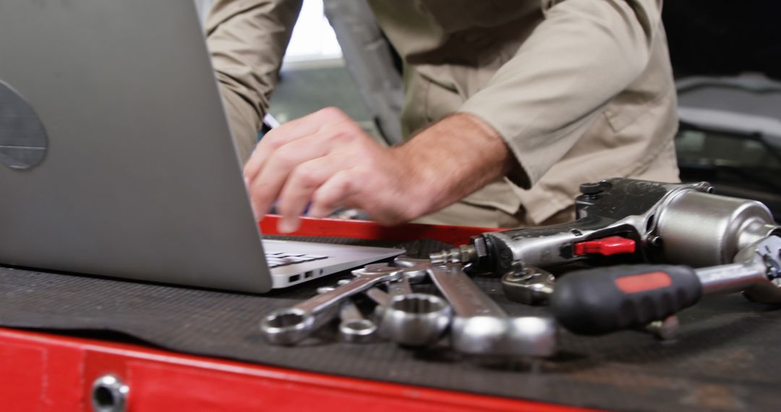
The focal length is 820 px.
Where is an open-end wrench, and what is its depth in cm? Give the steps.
Position in the image: (319, 308)
Edge pixels: (265, 336), (399, 267)
Size in the image = sqrt((399 - 265)^2 + (336 - 267)^2) = 151 px
True size: about 10.5 cm
Depth = focal length * true size / size in the image = 820 * 10.5 / 151 = 57.0 cm
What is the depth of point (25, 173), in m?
0.69
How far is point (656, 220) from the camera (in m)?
0.73
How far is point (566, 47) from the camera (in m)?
0.84
